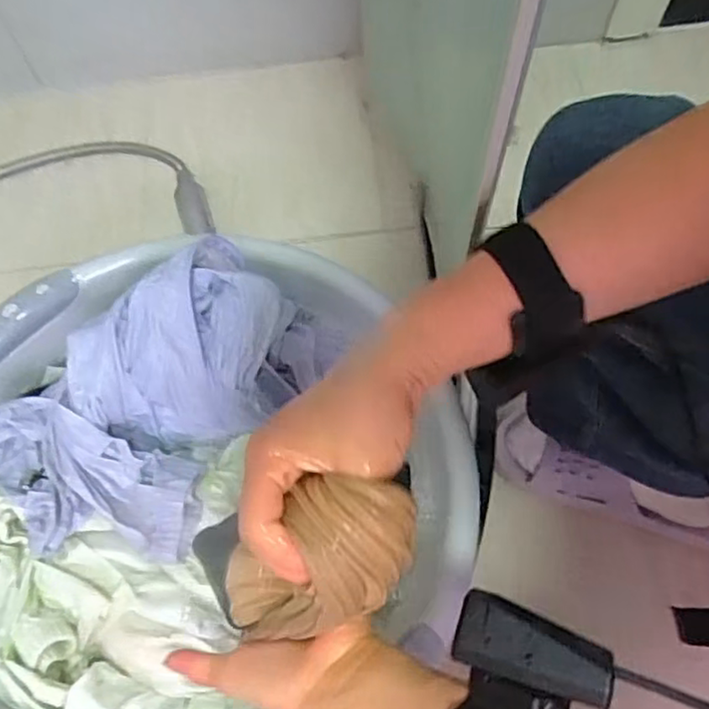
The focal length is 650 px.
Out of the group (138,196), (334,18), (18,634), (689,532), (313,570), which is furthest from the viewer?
(334,18)

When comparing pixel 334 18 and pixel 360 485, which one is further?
pixel 334 18

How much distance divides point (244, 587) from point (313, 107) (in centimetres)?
69.0

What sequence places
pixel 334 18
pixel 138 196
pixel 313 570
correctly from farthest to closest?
pixel 334 18
pixel 138 196
pixel 313 570

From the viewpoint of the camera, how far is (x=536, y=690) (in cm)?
28.4

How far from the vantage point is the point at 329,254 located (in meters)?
0.824

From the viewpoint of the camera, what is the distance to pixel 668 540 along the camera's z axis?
0.663 meters

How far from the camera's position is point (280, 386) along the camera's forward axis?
1.834 ft

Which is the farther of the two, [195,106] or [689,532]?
[195,106]

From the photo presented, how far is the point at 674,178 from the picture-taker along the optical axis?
0.942 feet

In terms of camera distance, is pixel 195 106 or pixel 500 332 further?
pixel 195 106

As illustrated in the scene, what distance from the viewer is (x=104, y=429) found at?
515mm

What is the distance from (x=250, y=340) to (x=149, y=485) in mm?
137

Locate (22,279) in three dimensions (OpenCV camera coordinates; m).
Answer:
(-0.420, -0.095, 0.821)

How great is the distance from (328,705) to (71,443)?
301 mm

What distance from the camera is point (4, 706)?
47.0 cm

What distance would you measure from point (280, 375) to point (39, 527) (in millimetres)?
218

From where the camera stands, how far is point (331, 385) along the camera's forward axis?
292 millimetres

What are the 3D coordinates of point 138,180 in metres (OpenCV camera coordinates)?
(-0.282, -0.227, 0.850)

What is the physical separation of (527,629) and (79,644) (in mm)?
360

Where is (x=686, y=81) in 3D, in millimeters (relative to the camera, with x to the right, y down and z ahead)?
(528, -433, 1045)

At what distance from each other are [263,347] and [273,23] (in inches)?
24.85

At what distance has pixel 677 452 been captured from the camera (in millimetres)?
548
